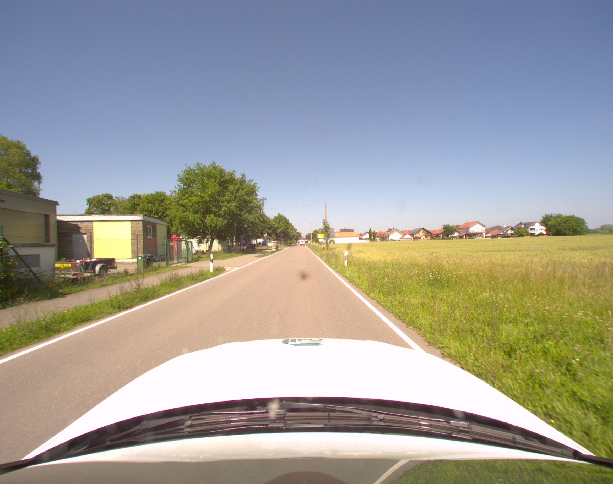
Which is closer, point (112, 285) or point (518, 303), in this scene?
point (518, 303)

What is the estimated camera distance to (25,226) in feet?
50.7

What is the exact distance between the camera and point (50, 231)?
17.2 m

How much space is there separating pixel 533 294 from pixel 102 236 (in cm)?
2520

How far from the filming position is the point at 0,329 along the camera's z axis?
440 centimetres

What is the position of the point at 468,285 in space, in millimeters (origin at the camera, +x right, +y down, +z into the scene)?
(4380, 1171, 7042)

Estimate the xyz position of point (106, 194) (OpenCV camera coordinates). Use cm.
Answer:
(-4871, -1124, 6020)

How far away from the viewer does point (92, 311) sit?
5.46m

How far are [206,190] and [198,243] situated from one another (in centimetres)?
1221

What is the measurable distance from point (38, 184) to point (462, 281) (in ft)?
192

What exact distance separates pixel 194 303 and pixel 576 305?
26.7ft

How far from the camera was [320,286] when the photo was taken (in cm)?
889

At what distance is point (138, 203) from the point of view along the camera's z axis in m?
59.5

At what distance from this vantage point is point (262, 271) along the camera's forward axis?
13923 millimetres

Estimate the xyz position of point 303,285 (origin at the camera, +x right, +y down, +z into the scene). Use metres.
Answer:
(-0.14, 1.56, 9.19)

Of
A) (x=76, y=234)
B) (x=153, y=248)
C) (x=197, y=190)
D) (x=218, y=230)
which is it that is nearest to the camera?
(x=76, y=234)

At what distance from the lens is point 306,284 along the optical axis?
9559 mm

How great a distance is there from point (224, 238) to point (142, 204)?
3218cm

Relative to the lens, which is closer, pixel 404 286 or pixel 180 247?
pixel 404 286

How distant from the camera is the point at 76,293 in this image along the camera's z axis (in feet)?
27.1

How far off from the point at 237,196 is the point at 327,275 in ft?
87.1

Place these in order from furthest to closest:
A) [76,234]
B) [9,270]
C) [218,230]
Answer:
[218,230] > [76,234] > [9,270]
